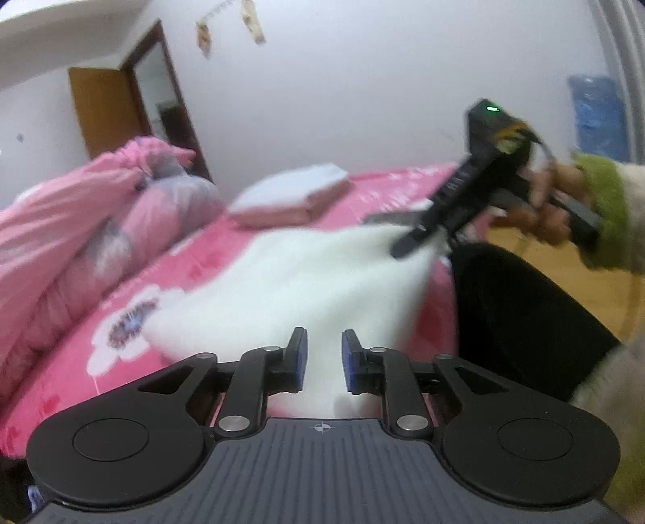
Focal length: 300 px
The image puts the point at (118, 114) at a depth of 1.9 meters.
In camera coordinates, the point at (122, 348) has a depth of 0.4 meters.
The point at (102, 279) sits 0.6 meters from the camera.
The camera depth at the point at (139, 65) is 2.0 meters.
